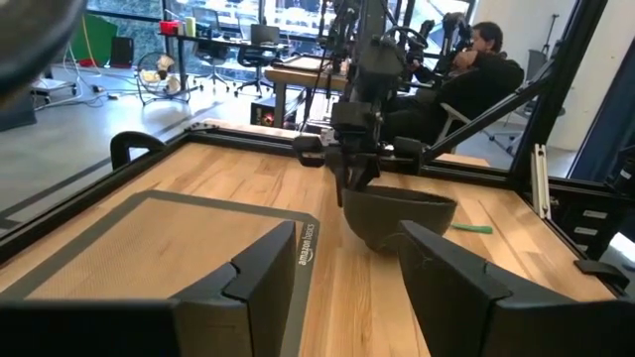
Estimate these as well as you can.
Query: Locate the person with one point. Answer in JSON.
Result: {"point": [486, 69]}
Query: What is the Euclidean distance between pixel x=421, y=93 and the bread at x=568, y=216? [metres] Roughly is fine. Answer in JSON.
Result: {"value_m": null}
